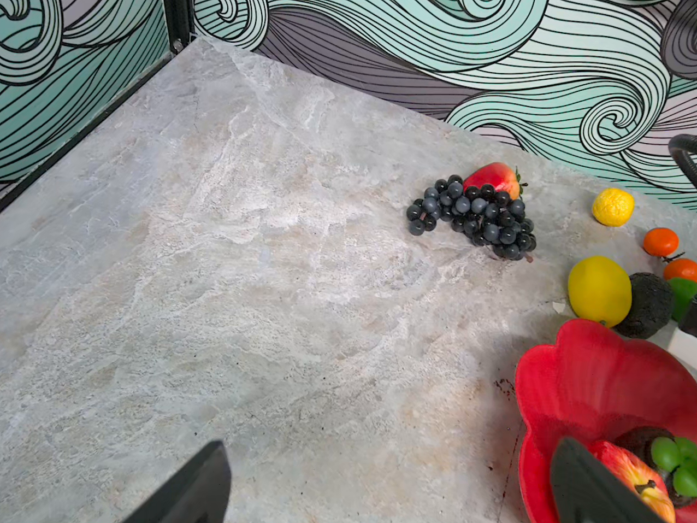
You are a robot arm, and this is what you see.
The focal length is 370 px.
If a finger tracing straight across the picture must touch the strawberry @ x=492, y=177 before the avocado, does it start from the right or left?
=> left
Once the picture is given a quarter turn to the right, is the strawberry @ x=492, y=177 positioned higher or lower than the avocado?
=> higher
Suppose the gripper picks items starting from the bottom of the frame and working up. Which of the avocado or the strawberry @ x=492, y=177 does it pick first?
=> the avocado
